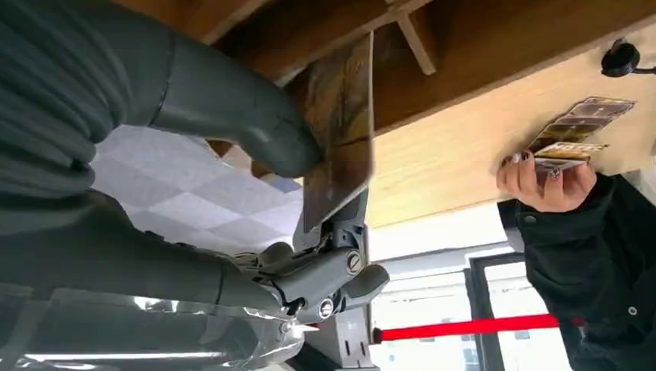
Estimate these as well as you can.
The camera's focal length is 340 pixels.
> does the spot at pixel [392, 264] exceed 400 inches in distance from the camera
no
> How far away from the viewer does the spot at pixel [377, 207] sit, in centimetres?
54.6 centimetres
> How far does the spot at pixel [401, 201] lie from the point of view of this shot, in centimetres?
52.9 centimetres
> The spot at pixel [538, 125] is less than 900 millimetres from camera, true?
yes
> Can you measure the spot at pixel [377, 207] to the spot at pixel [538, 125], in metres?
0.257 metres
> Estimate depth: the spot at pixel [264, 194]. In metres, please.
2.325 metres
